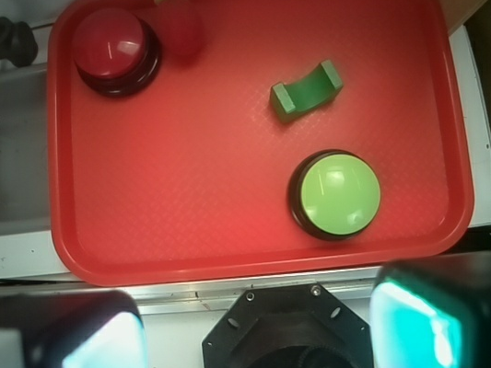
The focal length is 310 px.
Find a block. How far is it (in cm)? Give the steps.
Pixel: (304, 90)
Edge pixels: (300, 80), (314, 109)
Apparent size = √((314 - 300)² + (109 - 80)²) = 32 px
Real size ≈ 3.2 cm
Distance = focal length · real size / apparent size = 310 · 3.2 / 32 = 31.0 cm
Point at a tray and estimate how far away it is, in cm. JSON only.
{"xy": [212, 243], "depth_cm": 29.3}
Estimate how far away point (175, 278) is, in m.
0.279
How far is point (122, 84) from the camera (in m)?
0.291
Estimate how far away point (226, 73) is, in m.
0.308
